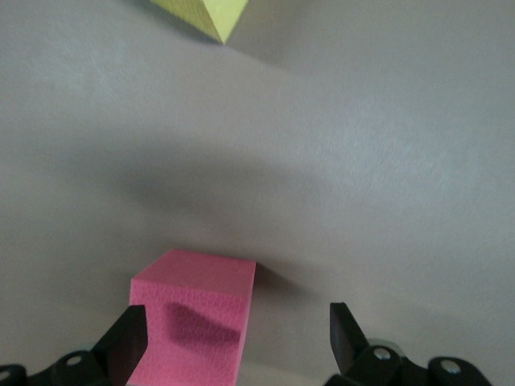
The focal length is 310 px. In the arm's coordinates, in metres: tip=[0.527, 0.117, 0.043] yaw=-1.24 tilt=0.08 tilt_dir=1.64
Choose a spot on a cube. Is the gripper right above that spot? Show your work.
Cube: at (194, 322)
Spot straight below the gripper: (238, 307)
Offset right in the picture ~ -0.022 m
Offset up in the picture ~ -0.005 m
Picture right, in the arm's axes = (cos(yaw), sin(yaw)) = (cos(-1.24), sin(-1.24)) = (0.325, -0.946)
Picture up, in the arm's axes = (-sin(yaw), cos(yaw)) = (0.946, 0.325)
Move = offset right * picture right + offset up * picture up = -0.022 * (0.325, -0.946) + (-0.005) * (0.946, 0.325) = (-0.012, 0.019) m
New position = tip + move = (0.527, 0.117) + (-0.012, 0.019) = (0.515, 0.136) m
Length of the move = sqrt((-0.012)**2 + 0.019**2) = 0.022 m
Lined up (within 0.02 m)? 0.022 >= 0.02, so no
